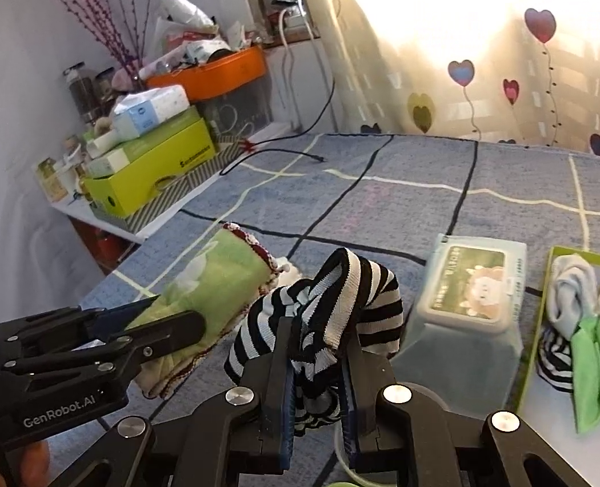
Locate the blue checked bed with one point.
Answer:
(514,202)

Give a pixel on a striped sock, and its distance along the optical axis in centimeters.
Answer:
(342, 305), 9.9 centimeters

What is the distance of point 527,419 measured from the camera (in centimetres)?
19.3

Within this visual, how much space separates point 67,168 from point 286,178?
0.793 metres

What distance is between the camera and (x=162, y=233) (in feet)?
1.783

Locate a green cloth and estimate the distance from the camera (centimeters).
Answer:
(594, 373), 17.3 centimeters

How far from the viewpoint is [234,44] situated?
0.723 meters

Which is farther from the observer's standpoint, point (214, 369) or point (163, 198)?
point (163, 198)

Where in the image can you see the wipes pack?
(471, 305)

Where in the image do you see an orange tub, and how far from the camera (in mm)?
(222, 73), 681 mm

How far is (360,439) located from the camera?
0.226ft

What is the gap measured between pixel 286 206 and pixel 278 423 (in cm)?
44.6

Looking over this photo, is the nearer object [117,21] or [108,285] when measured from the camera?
[108,285]

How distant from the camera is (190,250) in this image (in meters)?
0.484

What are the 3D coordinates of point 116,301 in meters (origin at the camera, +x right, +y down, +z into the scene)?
(-0.254, 0.081, 0.435)

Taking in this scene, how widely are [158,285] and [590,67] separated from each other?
0.746 m

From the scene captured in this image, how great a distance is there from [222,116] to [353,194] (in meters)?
0.453

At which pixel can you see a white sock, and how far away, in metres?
(571, 293), 0.201 metres

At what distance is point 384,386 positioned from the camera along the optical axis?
0.081m

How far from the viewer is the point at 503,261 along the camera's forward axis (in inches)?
9.49

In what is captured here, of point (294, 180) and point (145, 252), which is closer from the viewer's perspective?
point (145, 252)

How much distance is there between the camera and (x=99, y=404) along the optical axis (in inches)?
4.41

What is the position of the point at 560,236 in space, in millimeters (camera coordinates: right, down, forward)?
(292, -6, 315)
